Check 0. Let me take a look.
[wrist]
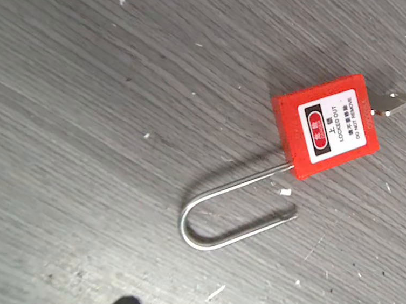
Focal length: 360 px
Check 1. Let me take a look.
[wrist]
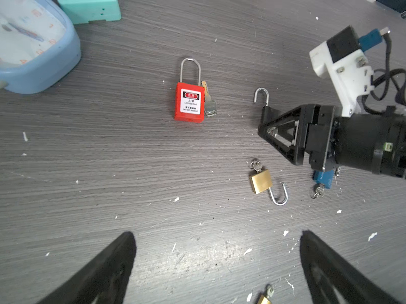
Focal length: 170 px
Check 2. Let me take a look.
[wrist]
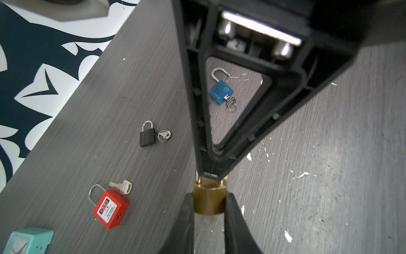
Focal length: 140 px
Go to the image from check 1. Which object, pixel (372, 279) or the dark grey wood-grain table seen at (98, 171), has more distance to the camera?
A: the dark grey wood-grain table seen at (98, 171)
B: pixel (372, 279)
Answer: B
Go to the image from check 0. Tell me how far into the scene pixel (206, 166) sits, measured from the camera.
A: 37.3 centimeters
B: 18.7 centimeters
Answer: B
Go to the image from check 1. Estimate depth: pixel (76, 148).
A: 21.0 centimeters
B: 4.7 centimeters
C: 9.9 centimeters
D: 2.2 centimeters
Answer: A
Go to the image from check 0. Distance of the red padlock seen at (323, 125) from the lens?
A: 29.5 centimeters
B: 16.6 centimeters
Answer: B
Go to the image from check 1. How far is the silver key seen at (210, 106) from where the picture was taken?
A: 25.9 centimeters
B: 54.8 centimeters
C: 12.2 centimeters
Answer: A
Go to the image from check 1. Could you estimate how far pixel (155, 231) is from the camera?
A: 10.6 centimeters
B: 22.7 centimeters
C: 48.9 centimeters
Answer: B
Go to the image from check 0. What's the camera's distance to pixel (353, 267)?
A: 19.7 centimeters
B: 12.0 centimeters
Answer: A
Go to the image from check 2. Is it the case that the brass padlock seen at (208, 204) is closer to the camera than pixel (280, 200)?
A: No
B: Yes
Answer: B
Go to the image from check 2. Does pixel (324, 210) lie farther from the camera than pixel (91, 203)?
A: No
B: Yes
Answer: A
